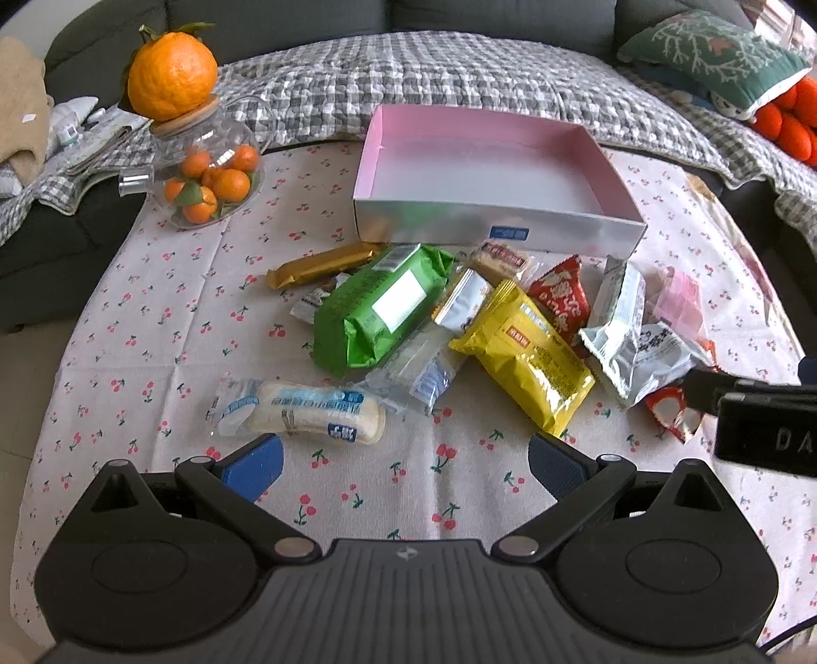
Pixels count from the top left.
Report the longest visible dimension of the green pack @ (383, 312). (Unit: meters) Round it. 0.11 m
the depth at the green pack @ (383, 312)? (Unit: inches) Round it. 9 in
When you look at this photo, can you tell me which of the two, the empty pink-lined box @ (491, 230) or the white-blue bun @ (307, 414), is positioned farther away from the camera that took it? the empty pink-lined box
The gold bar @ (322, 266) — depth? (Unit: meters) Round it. 0.29 m
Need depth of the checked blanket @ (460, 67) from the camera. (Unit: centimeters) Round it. 42 cm
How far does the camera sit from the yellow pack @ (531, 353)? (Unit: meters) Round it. 0.20 m
